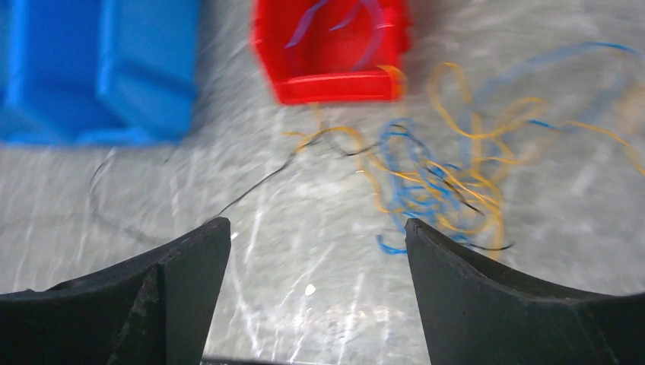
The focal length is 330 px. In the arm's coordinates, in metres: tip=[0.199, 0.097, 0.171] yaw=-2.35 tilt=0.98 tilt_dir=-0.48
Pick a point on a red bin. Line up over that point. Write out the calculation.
Red bin: pixel (345, 42)
Spot straight below the gripper: (395, 209)
Error right in the picture ≈ -0.046 m
Error up in the picture ≈ 0.162 m
Picture right, in the arm's axes = (cos(yaw), sin(yaw)) = (cos(-2.35), sin(-2.35)) = (-0.703, -0.711)
Picture up, in the arm's axes = (-sin(yaw), cos(yaw)) = (0.711, -0.703)
Move = error right * picture right + error up * picture up = -0.046 * (-0.703, -0.711) + 0.162 * (0.711, -0.703) = (0.148, -0.081) m
Goal = tip + move = (0.199, 0.097) + (0.148, -0.081) = (0.347, 0.016) m
Length of the move = sqrt(0.148^2 + (-0.081)^2) = 0.169 m
Lined up before moving (within 0.02 m)? 0.169 >= 0.02, so no
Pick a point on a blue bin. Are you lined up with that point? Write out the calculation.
Blue bin: pixel (93, 51)
Spot straight below the gripper: (395, 209)
Error right in the picture ≈ -0.368 m
Error up in the picture ≈ 0.193 m
Picture right, in the arm's axes = (cos(yaw), sin(yaw)) = (cos(-2.35), sin(-2.35)) = (-0.703, -0.711)
Picture up, in the arm's axes = (-sin(yaw), cos(yaw)) = (0.711, -0.703)
Move = error right * picture right + error up * picture up = -0.368 * (-0.703, -0.711) + 0.193 * (0.711, -0.703) = (0.396, 0.126) m
Goal = tip + move = (0.199, 0.097) + (0.396, 0.126) = (0.595, 0.223) m
Length of the move = sqrt(0.396^2 + 0.126^2) = 0.416 m
Lined up (within 0.02 m)? 0.416 >= 0.02, so no
